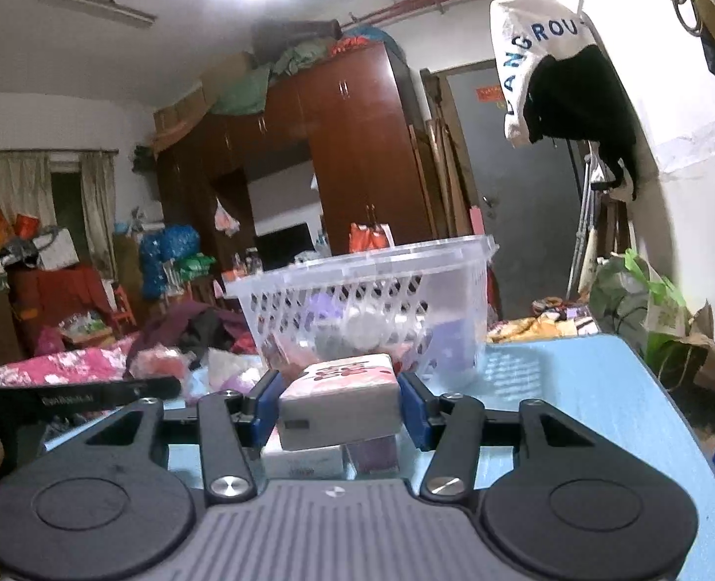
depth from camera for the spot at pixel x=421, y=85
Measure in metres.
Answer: 2.71
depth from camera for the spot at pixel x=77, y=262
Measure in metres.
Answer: 2.62
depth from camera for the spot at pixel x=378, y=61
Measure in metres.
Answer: 2.30
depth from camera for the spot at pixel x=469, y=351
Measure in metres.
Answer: 0.32
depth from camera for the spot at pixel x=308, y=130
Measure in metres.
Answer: 2.64
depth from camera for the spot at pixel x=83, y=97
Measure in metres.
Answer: 2.86
